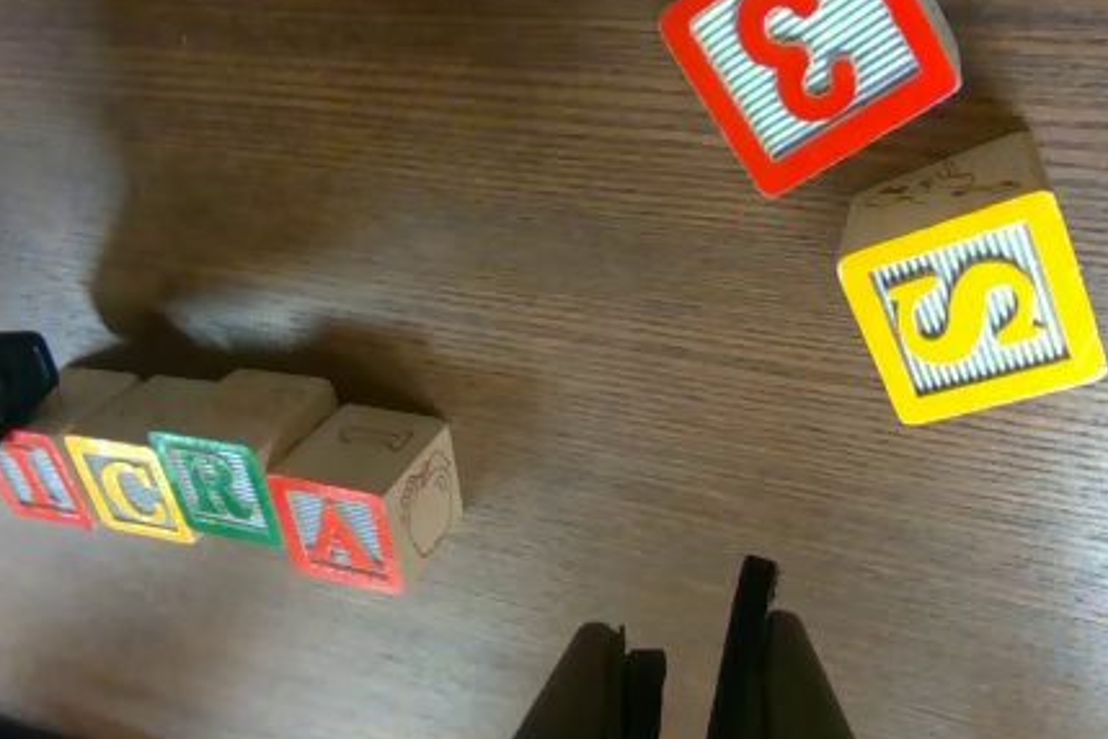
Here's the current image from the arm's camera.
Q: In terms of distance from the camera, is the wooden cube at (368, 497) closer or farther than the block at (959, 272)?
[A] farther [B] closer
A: A
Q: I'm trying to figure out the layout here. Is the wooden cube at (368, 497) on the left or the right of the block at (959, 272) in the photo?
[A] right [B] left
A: B
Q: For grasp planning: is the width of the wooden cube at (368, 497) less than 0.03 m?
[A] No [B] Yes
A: A
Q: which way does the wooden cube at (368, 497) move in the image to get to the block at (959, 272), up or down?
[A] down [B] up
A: B
